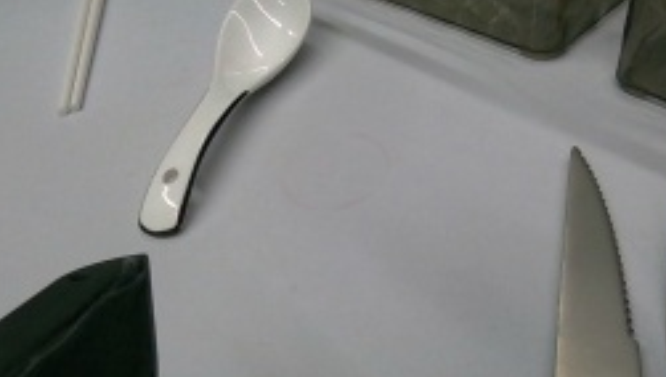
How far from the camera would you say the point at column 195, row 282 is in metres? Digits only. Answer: 0.186
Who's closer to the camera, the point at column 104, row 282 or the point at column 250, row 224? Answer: point at column 104, row 282
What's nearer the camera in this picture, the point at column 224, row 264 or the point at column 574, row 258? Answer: point at column 574, row 258
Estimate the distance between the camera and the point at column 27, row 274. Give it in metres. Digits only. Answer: 0.205
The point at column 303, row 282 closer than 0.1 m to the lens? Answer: No
